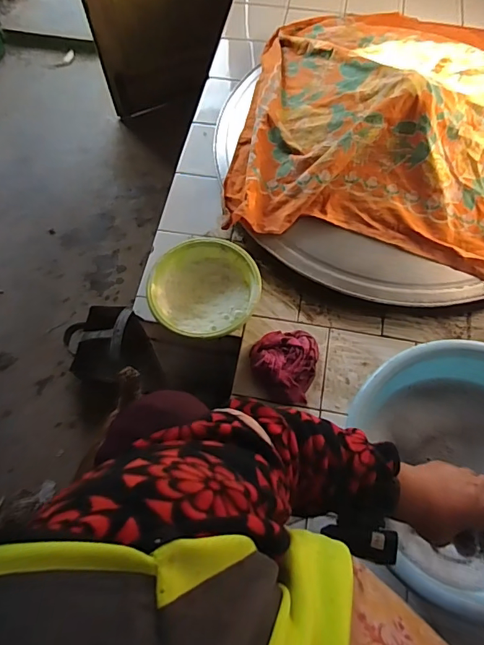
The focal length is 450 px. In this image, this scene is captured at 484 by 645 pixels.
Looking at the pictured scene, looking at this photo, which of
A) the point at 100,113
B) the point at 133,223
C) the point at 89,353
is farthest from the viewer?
the point at 100,113

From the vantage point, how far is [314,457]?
0.390 metres

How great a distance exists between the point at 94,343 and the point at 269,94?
34.13 inches

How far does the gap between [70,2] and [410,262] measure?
2.330m

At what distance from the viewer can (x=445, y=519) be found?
0.474m

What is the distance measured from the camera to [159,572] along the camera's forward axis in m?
0.160

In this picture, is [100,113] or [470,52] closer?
[470,52]

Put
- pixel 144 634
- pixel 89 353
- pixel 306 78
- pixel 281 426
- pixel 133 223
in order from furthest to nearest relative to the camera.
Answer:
pixel 133 223 → pixel 89 353 → pixel 306 78 → pixel 281 426 → pixel 144 634

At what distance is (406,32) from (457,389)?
895mm

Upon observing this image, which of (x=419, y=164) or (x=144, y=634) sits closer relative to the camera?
(x=144, y=634)

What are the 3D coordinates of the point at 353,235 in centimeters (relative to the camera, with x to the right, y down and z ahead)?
(20.3, -15.8, 81.2)

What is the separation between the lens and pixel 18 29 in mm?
2189

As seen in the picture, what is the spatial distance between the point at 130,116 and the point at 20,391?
49.32 inches

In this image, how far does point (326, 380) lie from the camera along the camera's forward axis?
2.530ft

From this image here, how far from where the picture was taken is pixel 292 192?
83.9 cm

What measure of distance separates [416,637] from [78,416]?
51.28 inches

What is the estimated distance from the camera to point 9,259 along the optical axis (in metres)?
1.650

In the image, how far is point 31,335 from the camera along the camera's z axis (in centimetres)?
155.7

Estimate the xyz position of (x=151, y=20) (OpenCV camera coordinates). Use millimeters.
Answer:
(-338, -1135, 1676)

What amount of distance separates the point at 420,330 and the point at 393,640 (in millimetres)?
630

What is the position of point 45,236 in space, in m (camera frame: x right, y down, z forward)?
(-0.744, -0.324, 1.689)

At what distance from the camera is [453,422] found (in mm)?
712

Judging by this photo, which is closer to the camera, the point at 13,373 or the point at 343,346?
the point at 343,346
